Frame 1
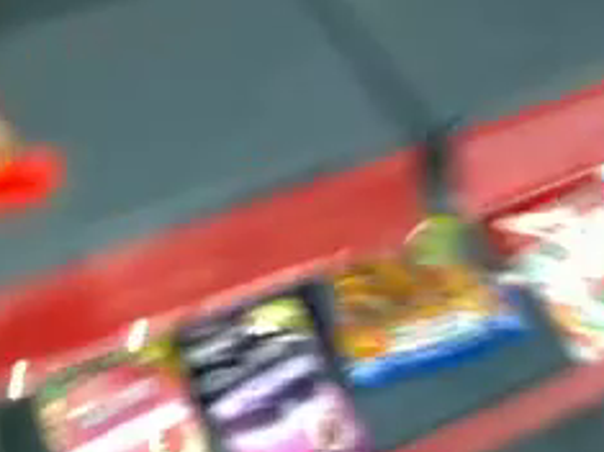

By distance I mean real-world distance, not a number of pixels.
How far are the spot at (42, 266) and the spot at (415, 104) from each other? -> Roughly 17.1 cm
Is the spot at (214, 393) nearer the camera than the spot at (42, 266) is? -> Nope
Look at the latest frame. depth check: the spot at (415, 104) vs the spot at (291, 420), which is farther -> The spot at (291, 420)
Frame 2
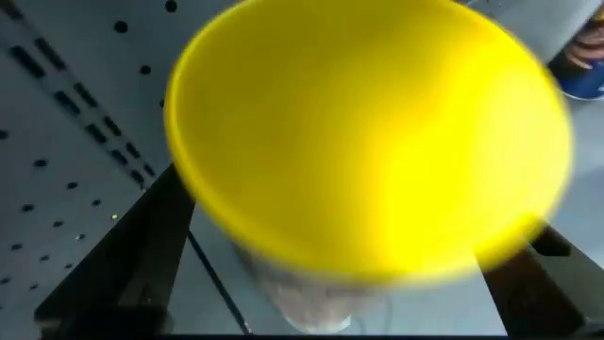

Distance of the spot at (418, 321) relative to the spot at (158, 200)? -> Roughly 21.1 cm
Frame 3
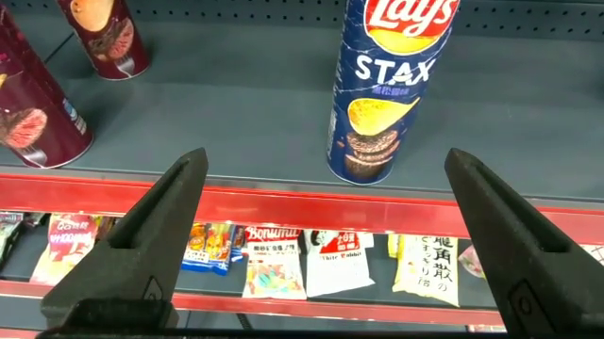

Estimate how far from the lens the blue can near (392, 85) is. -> Roughly 20.7 cm
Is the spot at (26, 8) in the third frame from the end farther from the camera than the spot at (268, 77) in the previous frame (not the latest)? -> Yep
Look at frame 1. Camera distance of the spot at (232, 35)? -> Roughly 39.8 cm
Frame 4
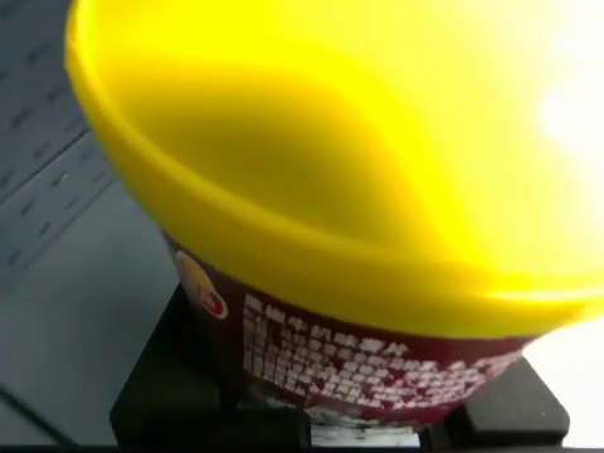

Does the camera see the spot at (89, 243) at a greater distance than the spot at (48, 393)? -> Yep
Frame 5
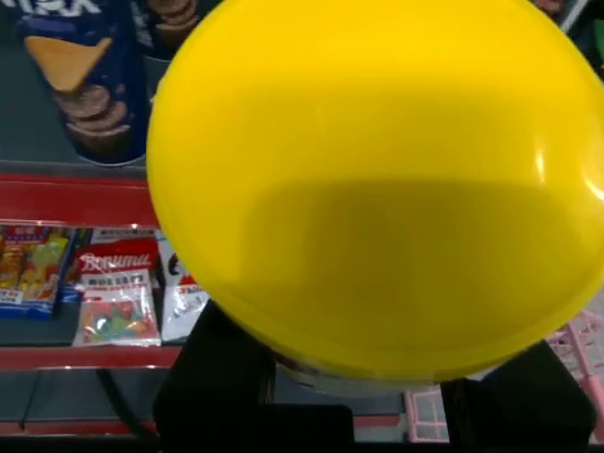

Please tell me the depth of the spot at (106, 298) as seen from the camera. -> Roughly 66.8 cm
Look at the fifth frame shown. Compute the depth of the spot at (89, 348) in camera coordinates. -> Roughly 65.3 cm
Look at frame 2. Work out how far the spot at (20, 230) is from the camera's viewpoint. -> Roughly 20.6 cm
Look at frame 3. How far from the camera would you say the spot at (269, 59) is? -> Roughly 42.7 cm
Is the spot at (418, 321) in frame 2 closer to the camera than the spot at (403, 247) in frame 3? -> Yep
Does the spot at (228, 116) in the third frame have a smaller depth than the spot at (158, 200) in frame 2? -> Nope
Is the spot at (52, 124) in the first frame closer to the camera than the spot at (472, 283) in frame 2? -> Nope
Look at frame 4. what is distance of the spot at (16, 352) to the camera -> Roughly 23.8 cm
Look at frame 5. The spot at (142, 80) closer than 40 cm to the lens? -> Yep
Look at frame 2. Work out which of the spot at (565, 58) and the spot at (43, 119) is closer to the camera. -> The spot at (43, 119)
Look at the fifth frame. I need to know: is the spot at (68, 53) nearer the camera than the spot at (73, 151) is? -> Yep
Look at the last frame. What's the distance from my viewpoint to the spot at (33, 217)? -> Roughly 32.2 cm
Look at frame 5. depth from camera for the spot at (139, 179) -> Roughly 31.6 cm
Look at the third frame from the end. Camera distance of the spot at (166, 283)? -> Roughly 9.4 cm
